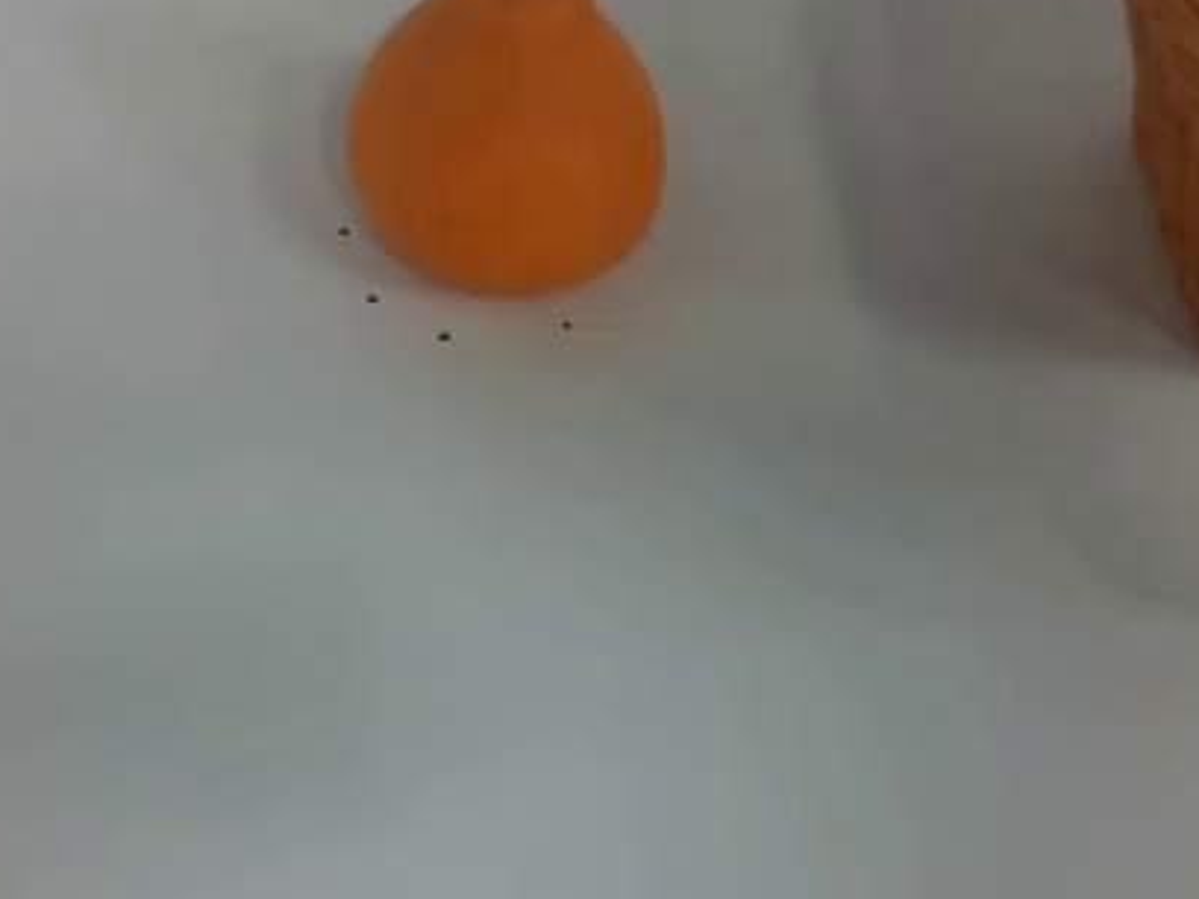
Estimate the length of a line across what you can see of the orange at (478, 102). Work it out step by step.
Physical size ≈ 8.0 cm
Endpoints: (415, 10), (595, 275)
Size in the image = √((595 − 415)² + (275 − 10)²) = 320 px
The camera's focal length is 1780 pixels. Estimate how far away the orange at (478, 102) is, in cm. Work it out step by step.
Depth = focal length × physical size / size in the image = 1780 × 8.0 / 320 = 44.5 cm
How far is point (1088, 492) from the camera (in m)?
0.456
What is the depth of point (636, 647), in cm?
42.9
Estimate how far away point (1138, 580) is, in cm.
44.1
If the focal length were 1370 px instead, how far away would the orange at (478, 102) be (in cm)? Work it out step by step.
Depth = focal length × physical size / size in the image = 1370 × 8.0 / 320 = 34.2 cm
